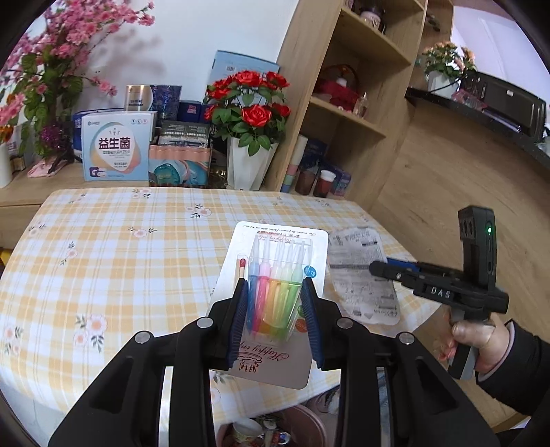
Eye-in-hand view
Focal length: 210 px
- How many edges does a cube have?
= Twelve edges
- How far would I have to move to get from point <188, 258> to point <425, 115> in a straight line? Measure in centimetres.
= 104.2
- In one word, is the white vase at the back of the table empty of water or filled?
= Unknown
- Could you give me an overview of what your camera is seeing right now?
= I see a table with a pale checked, floral-patterned cover, and my dark gripper fingers are around a clear pouch holding brightly coloured pens or markers. Boxes, a white vase of red flowers and some pink blossoms stand at the back, next to tall wooden shelving. On the right, a person's hand is holding another black gripper device near a clear plastic bag.
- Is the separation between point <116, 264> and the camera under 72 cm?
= Yes
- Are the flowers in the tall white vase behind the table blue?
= No, they're red.
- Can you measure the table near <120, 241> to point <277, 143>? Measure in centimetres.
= 57.1
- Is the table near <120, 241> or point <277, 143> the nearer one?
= table near <120, 241>
